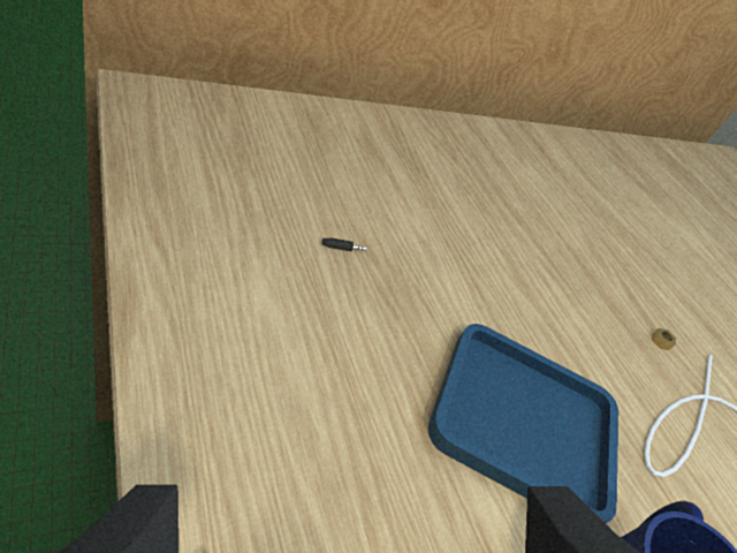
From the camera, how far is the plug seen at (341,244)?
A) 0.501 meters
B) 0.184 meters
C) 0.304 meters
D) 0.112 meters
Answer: A)
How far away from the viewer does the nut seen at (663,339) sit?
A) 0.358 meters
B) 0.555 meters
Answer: B)
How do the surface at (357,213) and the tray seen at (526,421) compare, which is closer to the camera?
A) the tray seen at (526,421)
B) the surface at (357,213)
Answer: A)
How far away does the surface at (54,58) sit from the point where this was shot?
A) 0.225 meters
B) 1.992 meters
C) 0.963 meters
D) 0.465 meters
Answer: B)
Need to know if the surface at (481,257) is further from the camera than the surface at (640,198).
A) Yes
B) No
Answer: B)
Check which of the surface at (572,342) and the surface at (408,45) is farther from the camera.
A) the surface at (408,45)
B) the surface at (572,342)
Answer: A)
